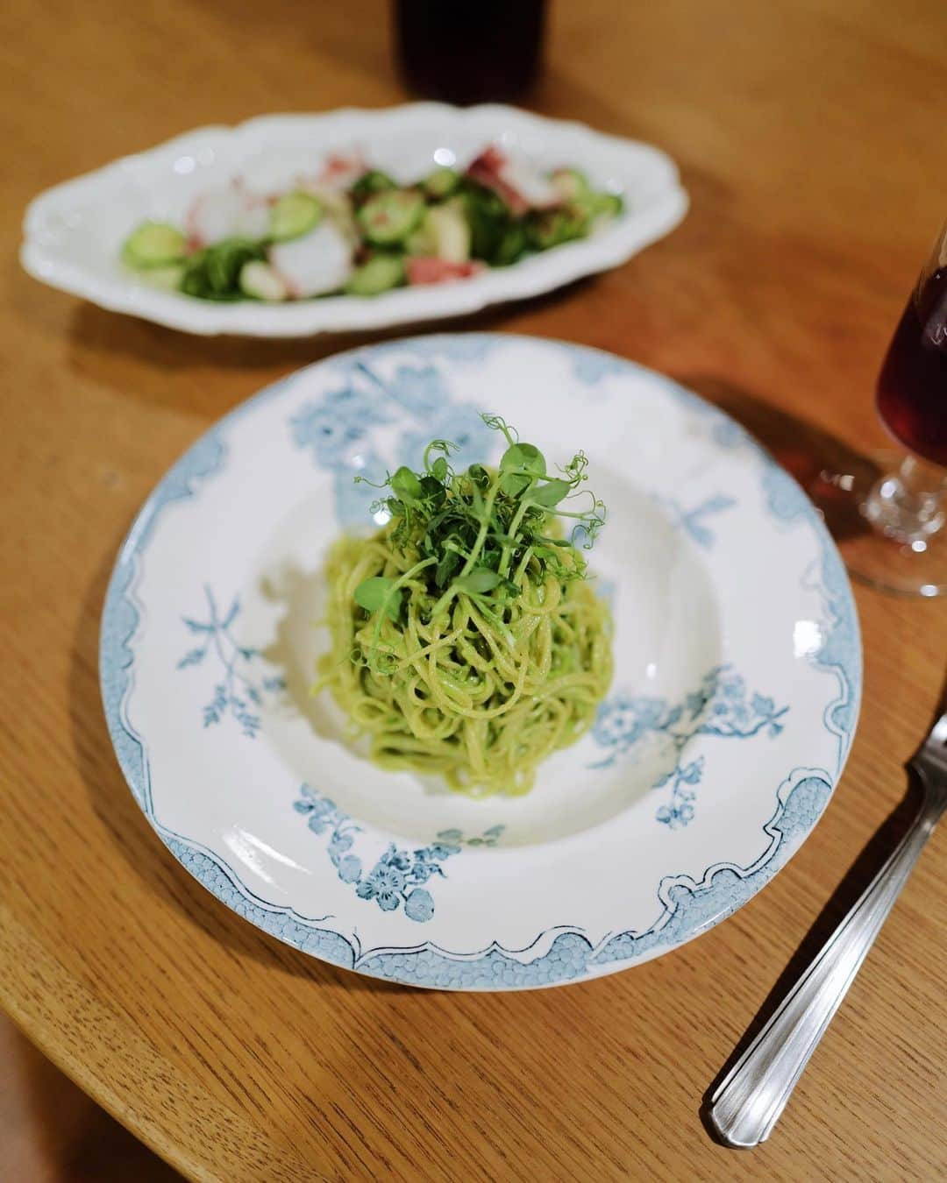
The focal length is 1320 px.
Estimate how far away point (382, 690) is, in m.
0.42
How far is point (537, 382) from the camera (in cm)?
47.6
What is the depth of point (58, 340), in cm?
53.3
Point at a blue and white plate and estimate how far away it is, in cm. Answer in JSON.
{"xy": [599, 801], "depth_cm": 41.4}
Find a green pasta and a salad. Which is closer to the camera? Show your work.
Green pasta: at (473, 622), depth ≈ 39.8 cm
Salad: at (366, 230), depth ≈ 54.2 cm
Compare the depths: 39.8 < 54.2
Closer: green pasta
